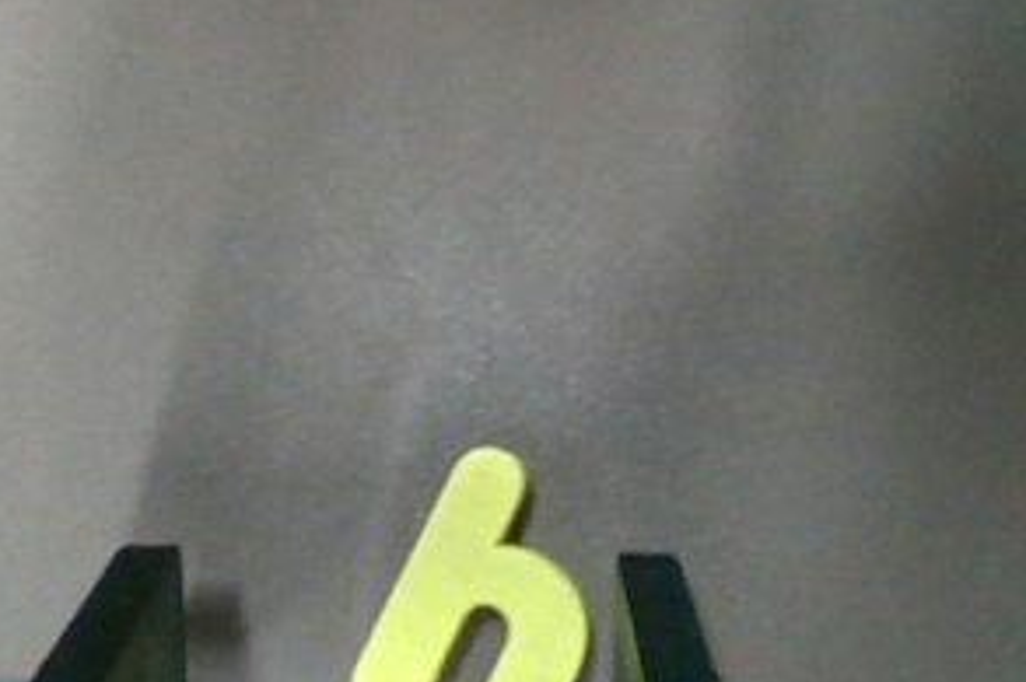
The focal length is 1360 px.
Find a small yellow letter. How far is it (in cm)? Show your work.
Location: (463, 571)
Opposite edges: (403, 574), (582, 663)
Span in pixels = sqrt((582 - 403)**2 + (663 - 574)**2) = 200 px
True span ~ 2.3 cm
Distance from the camera = focal length * true span / span in pixels = 1360 * 2.3 / 200 = 15.6 cm
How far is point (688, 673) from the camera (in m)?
0.130
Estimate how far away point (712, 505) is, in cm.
16.3
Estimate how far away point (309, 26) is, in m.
0.188
